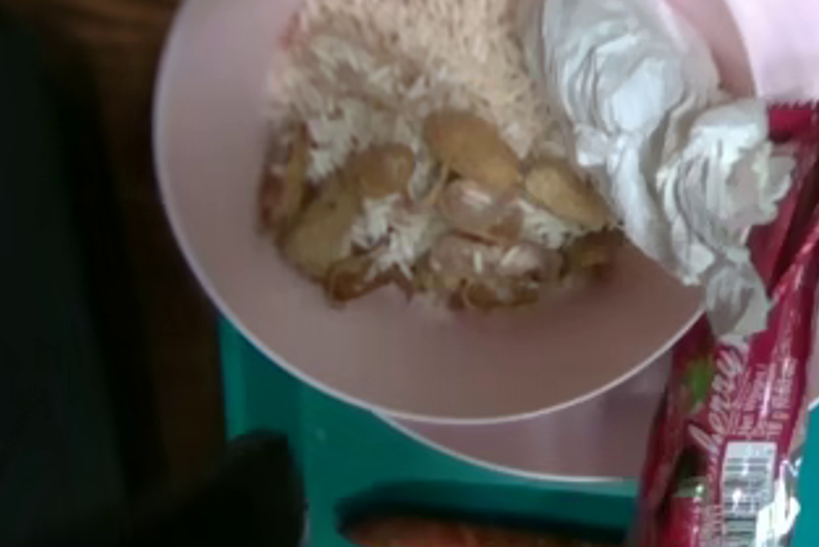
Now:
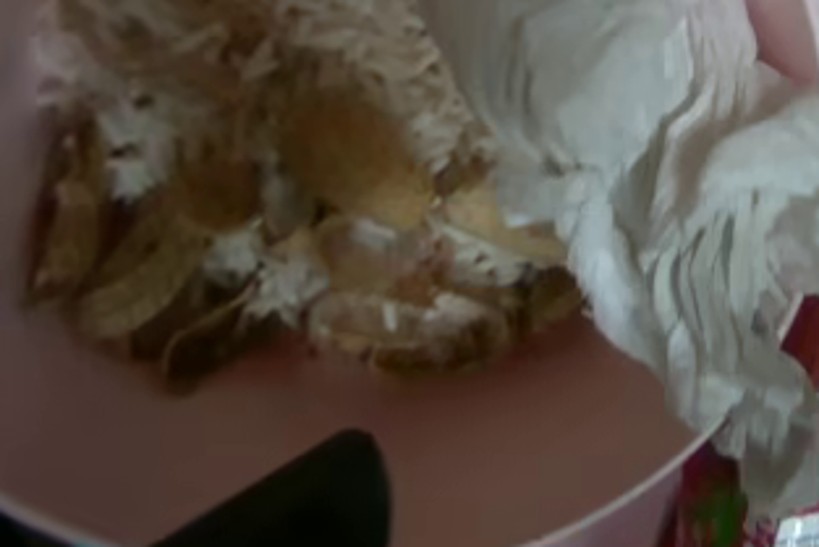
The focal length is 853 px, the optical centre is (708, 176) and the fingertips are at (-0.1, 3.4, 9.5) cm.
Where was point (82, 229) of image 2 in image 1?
[292, 190]
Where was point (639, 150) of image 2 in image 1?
[654, 126]
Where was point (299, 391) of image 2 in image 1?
[405, 321]
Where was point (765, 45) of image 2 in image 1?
[724, 79]
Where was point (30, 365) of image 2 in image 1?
[263, 267]
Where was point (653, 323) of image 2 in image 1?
[661, 224]
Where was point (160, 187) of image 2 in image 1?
[338, 169]
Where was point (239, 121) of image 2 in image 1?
[397, 126]
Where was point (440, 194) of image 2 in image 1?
[522, 173]
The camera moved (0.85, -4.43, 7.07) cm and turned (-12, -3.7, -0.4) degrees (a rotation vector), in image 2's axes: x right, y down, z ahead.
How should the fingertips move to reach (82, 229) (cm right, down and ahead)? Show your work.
Same point in image 1: (292, 190)
Lens distortion: small
Corrected for the turn = (292, 190) rotated by (12, 3.7, 0.4) degrees = (352, 9)
Shift in x = 352 − 82 = 270 px
Pixels from centre = 352 − 708 = -356 px
Depth = (focal length × move right − pixels from centre × move ahead) / shift = (853 × 0.85 − (-356) × 7.07) / 270 = (725.05 − (-2516.92)) / 270 = 3241.97 / 270 = 12.0 cm
Right of the camera = (x − centre x) × depth / focal length = (82 − 708) × 12.0 / 853 = -8.8 cm
Down from the camera = (y − centre y) × depth / focal length = (229 − 176) × 12.0 / 853 = 0.7 cm
Offset = (right, down, depth) − fingertips = (-8.8, 0.7, 12.0) − (-0.1, 3.4, 9.5) = (-8.7, -2.7, 2.5) cm
Is that point where the fingertips would close? no
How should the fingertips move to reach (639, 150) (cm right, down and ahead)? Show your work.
Same point in image 1: (654, 126)
Lens distortion: small
Corrected for the turn = (654, 126) rotated by (12, 3.7, 0.4) degrees = (709, -58)
Shift in y = -58 − 150 = -208 px
Pixels from centre = -58 − 176 = -234 px
Depth = (focal length × move down − pixels from centre × move ahead) / shift = (853 × (-4.43) − (-234) × 7.07) / (-208) = (-3778.79 − (-1654.38)) / (-208) = -2124.41 / (-208) = 10.2 cm
Right of the camera = (x − centre x) × depth / focal length = (639 − 708) × 10.2 / 853 = -0.8 cm
Down from the camera = (y − centre y) × depth / focal length = (150 − 176) × 10.2 / 853 = -0.3 cm
Offset = (right, down, depth) − fingertips = (-0.8, -0.3, 10.2) − (-0.1, 3.4, 9.5) = (-0.7, -3.7, 0.7) cm
Is that point where the fingertips would close? no
